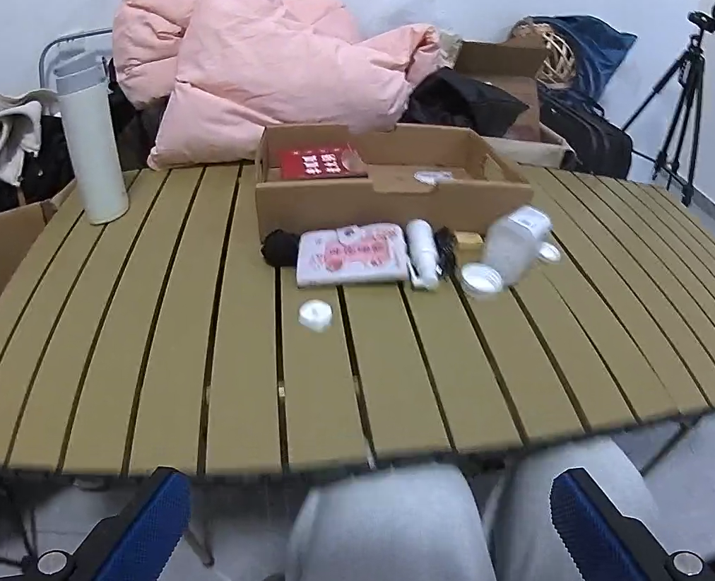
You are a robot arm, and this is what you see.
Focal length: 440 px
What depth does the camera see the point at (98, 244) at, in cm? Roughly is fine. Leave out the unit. 46
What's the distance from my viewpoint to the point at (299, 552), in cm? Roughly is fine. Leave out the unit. 25
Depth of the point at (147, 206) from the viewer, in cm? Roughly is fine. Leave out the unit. 53
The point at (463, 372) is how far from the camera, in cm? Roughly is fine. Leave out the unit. 34
